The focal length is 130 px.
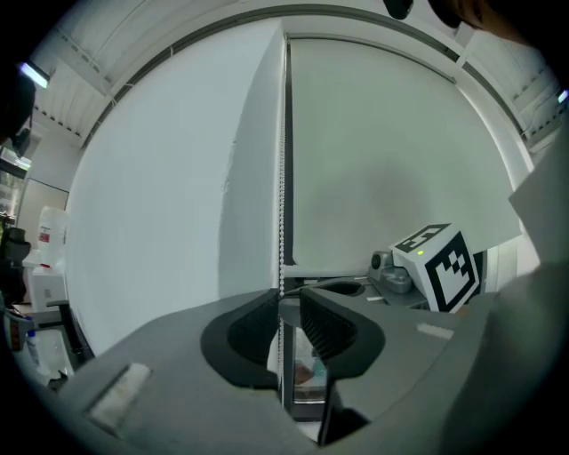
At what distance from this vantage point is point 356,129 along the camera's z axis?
272 millimetres

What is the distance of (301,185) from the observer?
263mm

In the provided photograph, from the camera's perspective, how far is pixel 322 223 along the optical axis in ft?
0.807

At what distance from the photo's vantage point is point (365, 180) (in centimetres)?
25.0

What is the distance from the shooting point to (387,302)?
0.301 feet

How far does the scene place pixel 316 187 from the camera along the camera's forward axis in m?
0.259

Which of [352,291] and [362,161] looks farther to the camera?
[362,161]

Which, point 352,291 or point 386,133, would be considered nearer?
point 352,291

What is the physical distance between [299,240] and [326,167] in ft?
0.537

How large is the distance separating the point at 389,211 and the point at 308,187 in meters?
0.176

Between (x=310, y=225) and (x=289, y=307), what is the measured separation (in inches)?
6.27

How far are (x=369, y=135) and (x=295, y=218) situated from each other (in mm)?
285

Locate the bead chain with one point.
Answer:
[281,195]

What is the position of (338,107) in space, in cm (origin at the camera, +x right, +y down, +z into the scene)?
(14.9, -33.1, 29.0)

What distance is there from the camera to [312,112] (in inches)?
11.60

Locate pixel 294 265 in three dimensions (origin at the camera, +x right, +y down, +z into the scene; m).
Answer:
(0.017, 0.072, 0.238)

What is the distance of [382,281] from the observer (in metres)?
0.115
